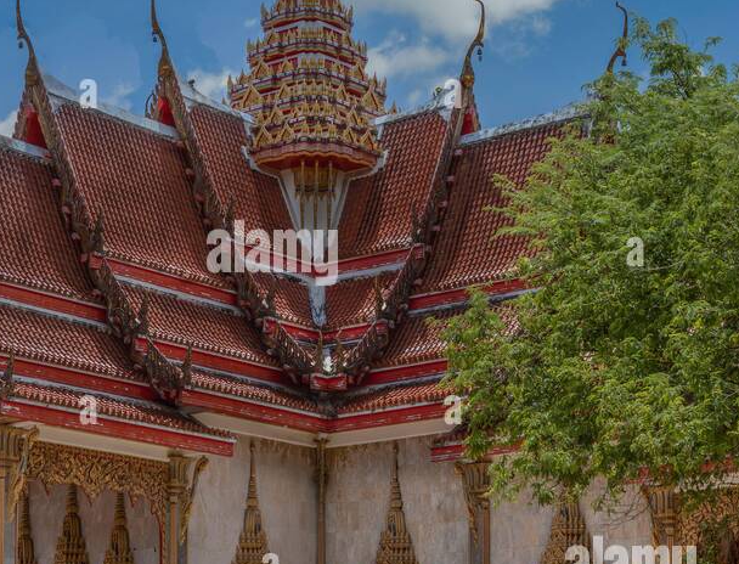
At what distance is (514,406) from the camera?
65.4ft

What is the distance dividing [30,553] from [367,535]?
464 cm

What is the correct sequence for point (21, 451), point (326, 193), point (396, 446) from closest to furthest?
point (21, 451) → point (396, 446) → point (326, 193)

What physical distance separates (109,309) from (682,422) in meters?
11.5

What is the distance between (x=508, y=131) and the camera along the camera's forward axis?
30508 millimetres

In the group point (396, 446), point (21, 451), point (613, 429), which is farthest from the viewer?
point (396, 446)

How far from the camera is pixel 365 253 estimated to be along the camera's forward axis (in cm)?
3039

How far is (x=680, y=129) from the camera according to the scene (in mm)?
18469

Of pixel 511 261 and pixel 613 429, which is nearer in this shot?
pixel 613 429

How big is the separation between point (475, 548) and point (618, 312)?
26.1 ft

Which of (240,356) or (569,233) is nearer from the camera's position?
(569,233)

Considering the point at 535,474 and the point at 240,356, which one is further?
the point at 240,356

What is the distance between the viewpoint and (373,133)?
32.3m

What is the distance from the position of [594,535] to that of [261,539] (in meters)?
4.46

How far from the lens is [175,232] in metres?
28.7

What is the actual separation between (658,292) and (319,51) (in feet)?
51.0

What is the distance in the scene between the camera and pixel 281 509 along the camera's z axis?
87.6ft

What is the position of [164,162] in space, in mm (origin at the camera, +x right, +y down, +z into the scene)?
(-3131, -1832, 29863)

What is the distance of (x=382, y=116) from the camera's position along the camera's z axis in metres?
33.1

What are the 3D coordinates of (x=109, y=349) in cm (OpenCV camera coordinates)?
(-340, 88, 2552)

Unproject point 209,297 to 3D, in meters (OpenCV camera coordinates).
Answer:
(-2.32, 0.22, 28.31)

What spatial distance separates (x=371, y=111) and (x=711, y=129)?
15070mm

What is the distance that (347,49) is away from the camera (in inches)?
1301
